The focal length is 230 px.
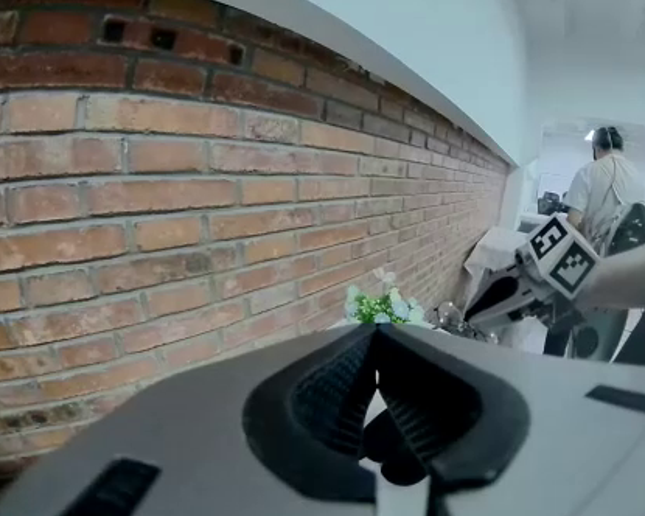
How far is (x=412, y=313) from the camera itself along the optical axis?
50.6 centimetres

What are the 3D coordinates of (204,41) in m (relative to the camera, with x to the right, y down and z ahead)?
(-0.205, -0.320, 0.260)

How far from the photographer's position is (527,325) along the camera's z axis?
1.613m

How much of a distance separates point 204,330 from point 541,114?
3.458 meters

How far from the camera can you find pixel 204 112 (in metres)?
0.315

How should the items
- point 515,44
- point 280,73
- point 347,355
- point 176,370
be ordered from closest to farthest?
point 347,355 → point 280,73 → point 176,370 → point 515,44

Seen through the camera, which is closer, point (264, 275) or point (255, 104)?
point (255, 104)

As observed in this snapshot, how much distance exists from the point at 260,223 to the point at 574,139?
541.4cm

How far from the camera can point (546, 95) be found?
4.967 feet

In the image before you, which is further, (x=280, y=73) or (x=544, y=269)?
(x=280, y=73)

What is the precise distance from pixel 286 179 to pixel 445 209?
89.2 centimetres

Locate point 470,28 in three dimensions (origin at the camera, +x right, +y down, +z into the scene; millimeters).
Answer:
(490, -790, 463)

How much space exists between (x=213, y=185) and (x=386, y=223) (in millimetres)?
527

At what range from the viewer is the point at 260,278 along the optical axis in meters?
0.496

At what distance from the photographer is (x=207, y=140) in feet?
1.108

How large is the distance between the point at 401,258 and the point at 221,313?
25.69 inches

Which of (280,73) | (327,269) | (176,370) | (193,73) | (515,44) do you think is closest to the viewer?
(193,73)

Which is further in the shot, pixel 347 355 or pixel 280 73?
pixel 280 73

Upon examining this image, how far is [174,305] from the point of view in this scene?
398 millimetres

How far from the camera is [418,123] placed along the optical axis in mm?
674

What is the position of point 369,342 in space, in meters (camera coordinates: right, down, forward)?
(0.020, 0.039, 0.106)

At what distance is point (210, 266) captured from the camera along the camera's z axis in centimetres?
41.9

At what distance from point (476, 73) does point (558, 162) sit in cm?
447.1
